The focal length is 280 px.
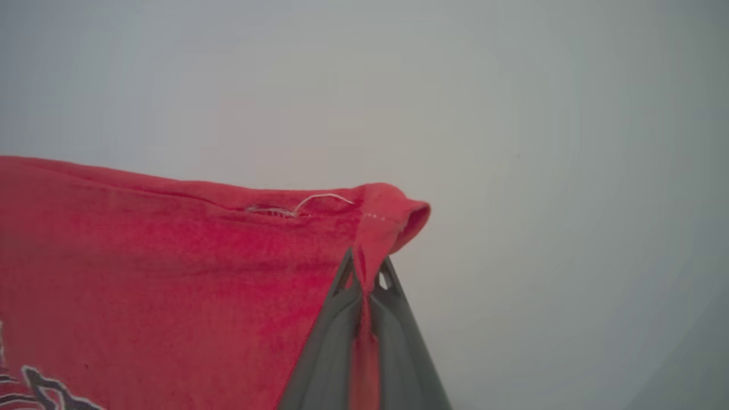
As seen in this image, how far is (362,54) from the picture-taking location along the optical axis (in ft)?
1.17

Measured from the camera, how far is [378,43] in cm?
35.3
